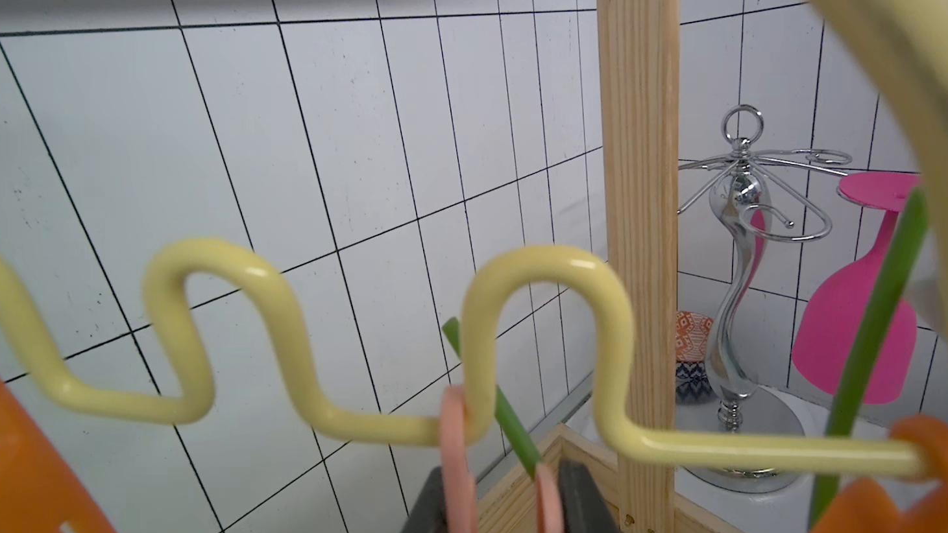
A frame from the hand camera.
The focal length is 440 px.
How far is the pink clip at x=455, y=472 laterally from where the fingertips are in cm? Format: JSON Use signs: + is right.
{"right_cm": -0.7}
How big a vertical shift, in the gripper frame, aims the gripper at the pink clip at x=455, y=472 in cm? Format: JSON Count up as positive.
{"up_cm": 2.0}
